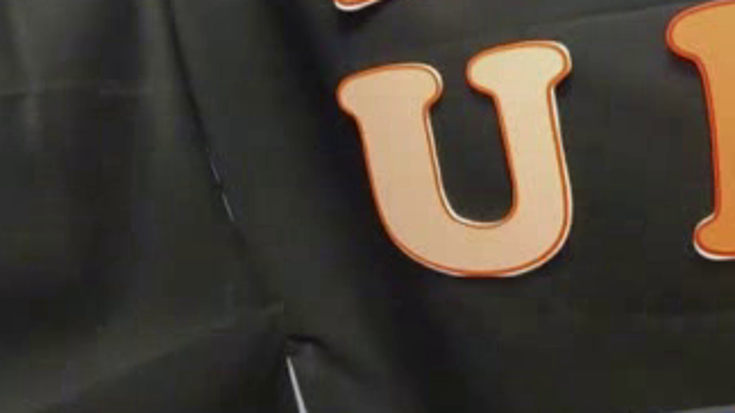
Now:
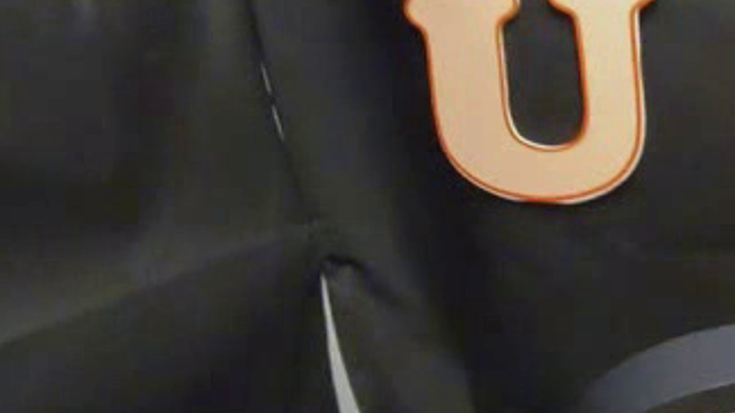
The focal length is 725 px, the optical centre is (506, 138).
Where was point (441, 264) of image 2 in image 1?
[401, 336]
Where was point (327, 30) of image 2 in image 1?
[269, 120]
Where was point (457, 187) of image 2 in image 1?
[404, 265]
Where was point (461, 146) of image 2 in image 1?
[402, 227]
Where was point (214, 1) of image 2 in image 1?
[158, 95]
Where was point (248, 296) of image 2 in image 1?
[216, 376]
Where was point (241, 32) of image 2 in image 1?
[188, 123]
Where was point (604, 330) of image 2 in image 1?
[558, 391]
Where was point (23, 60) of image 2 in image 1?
out of view
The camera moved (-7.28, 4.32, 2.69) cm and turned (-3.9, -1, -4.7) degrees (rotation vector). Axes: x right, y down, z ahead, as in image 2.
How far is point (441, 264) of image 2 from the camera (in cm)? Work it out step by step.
In image 1: (401, 336)
Lens distortion: too large to triangulate
Depth by eye: about 111.4 cm
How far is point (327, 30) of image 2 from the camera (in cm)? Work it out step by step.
In image 1: (269, 120)
Lens distortion: too large to triangulate
Depth by eye: about 105.8 cm
